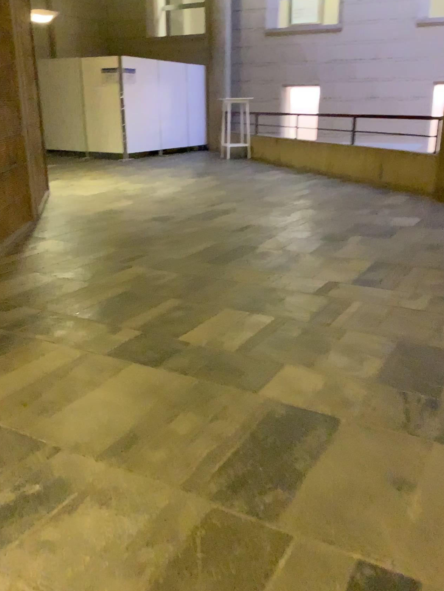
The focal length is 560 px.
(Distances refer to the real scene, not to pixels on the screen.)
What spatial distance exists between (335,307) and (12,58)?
2894 mm

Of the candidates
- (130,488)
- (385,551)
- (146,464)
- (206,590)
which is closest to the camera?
(206,590)

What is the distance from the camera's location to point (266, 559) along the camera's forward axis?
1.34 m

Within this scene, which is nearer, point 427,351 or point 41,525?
point 41,525

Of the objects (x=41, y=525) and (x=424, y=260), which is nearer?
(x=41, y=525)

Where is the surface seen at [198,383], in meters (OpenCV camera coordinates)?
(-0.09, 0.35, 2.20)

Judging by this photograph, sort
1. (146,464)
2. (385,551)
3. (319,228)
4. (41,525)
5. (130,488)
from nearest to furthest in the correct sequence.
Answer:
(385,551)
(41,525)
(130,488)
(146,464)
(319,228)

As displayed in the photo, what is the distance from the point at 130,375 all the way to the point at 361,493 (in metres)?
1.06

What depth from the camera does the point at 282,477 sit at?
1.64 m

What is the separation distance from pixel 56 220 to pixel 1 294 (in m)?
1.87

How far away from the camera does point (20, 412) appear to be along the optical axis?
2005 millimetres

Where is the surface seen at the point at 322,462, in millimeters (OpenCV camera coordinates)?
(307, 512, 1708)

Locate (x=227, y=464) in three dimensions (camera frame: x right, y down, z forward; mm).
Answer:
(17, 516, 1696)

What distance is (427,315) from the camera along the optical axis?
2.89 meters

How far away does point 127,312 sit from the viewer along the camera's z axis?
2.95 meters

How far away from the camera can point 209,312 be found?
2.94m

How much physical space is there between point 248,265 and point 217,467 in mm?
2243

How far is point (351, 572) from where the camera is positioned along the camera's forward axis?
1.30 meters

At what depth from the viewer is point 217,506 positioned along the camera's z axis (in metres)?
1.52

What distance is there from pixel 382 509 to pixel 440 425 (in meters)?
0.53

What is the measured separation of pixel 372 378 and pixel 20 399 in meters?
1.37

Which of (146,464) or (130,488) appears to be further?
(146,464)

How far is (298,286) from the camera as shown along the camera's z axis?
132 inches
